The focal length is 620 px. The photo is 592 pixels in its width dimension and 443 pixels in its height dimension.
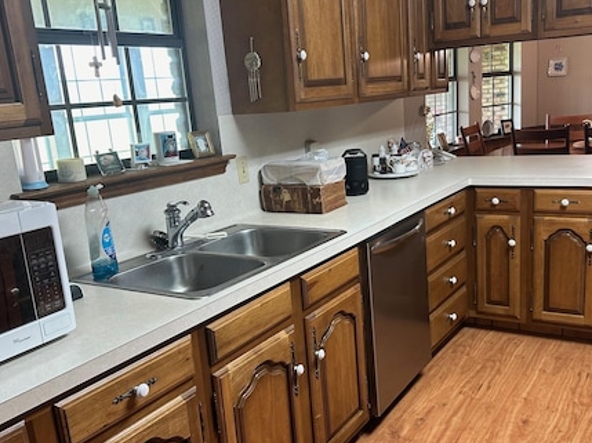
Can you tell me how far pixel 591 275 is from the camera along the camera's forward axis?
9.68ft

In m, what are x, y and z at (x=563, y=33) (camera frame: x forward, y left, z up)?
(3.24, -1.41, 0.98)

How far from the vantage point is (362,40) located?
113 inches

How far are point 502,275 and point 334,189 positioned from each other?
1.18 metres

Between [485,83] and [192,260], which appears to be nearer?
[192,260]

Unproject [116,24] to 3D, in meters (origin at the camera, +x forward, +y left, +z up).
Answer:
(2.29, 0.64, 0.70)

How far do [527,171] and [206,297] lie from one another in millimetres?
2198

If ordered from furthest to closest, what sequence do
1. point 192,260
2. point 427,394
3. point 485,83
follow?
point 485,83
point 427,394
point 192,260

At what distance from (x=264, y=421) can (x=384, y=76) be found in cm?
189

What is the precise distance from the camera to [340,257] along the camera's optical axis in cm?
216

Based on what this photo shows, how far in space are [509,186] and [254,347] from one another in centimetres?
186

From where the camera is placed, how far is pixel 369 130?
11.7 ft

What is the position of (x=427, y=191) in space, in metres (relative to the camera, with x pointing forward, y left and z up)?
(2.86, -0.61, 0.14)

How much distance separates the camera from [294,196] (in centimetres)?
264

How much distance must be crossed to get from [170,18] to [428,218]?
4.49ft

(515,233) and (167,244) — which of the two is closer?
(167,244)

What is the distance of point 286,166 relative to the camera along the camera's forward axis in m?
2.65

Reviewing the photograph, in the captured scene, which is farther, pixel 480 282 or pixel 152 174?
pixel 480 282

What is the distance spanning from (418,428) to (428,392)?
305 millimetres

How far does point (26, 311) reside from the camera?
132 cm

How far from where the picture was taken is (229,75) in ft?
8.44

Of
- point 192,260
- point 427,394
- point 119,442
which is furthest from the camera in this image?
point 427,394

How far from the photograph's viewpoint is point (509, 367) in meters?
2.92
